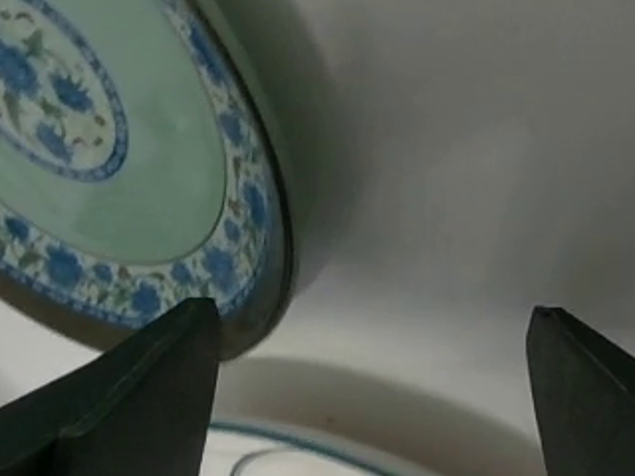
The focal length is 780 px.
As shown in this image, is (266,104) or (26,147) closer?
(266,104)

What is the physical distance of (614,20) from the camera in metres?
0.107

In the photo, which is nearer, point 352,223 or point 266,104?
point 266,104

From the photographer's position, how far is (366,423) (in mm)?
212

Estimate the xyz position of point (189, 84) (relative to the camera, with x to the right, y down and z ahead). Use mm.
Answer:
(-26, -31, 160)

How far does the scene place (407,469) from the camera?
7.71 inches

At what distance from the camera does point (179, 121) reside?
16.9cm

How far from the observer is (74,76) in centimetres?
17.6

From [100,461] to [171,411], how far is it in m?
0.030

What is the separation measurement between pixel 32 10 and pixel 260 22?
0.059 metres

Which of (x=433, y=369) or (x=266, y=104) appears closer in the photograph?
(x=266, y=104)

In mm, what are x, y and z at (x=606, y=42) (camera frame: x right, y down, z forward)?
(42, -28, 109)

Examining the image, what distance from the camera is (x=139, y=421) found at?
0.349 feet

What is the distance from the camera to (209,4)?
13.1 cm

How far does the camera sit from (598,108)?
11.7 centimetres

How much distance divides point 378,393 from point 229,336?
0.041 metres

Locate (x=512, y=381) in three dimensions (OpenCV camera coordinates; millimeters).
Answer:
(43, 32, 170)

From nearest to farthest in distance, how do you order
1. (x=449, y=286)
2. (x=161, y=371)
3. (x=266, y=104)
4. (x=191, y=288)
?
(x=161, y=371), (x=266, y=104), (x=449, y=286), (x=191, y=288)

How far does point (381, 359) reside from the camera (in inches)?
7.45

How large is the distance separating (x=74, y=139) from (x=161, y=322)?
76mm

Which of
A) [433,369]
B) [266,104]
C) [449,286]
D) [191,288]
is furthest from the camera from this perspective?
[191,288]

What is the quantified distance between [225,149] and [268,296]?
3.4 cm
